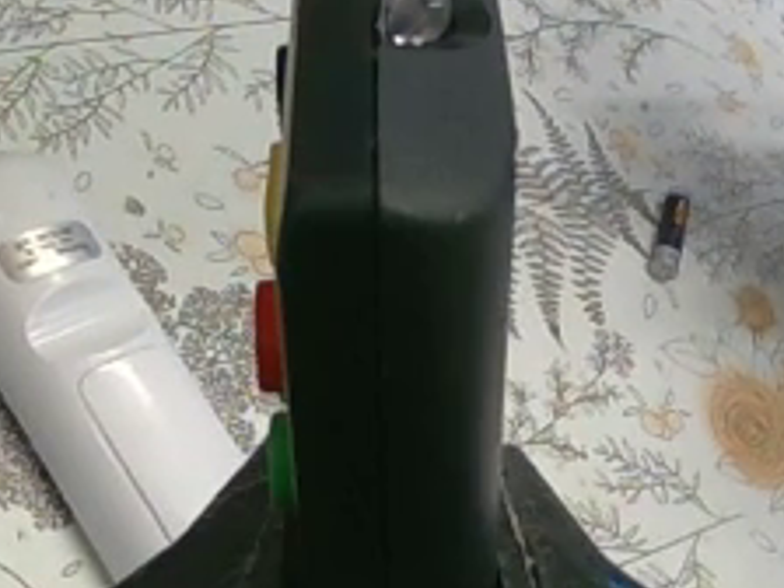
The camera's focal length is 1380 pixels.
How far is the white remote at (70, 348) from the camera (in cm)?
33.5
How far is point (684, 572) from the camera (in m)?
0.434
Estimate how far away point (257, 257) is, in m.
0.406
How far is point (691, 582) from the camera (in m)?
0.433
